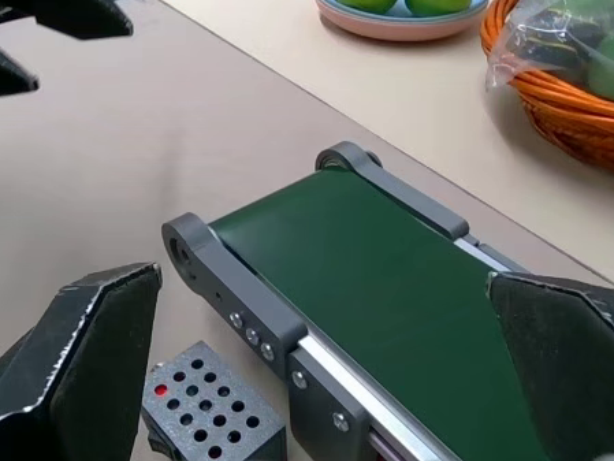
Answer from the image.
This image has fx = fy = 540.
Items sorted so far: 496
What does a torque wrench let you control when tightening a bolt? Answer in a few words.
How much turning force is applied
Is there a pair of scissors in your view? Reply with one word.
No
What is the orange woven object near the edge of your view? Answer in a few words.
A wicker basket
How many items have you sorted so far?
I have sorted 496 items so far.
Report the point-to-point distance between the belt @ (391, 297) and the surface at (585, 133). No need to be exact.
Around 218 millimeters, point to point.
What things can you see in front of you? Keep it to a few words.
Conveyor belt, perforated grey box, bowl, woven basket, green fruit, plastic bag
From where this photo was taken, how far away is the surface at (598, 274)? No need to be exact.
315 millimeters or so.
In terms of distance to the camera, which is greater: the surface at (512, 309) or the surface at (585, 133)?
Probably the surface at (585, 133).
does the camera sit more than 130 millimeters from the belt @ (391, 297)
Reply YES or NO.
YES.
